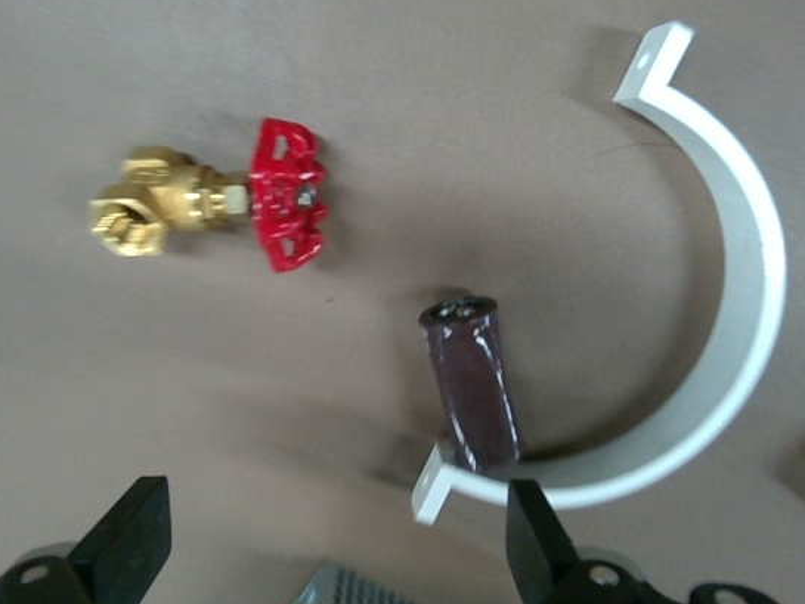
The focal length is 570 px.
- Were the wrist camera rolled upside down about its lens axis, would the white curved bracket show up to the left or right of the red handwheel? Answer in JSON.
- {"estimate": "left"}
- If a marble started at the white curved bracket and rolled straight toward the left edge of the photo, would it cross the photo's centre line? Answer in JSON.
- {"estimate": "yes"}
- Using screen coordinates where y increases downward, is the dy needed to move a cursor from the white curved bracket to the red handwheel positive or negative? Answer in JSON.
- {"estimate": "negative"}
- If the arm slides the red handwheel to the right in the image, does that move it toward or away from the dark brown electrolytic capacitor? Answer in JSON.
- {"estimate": "toward"}
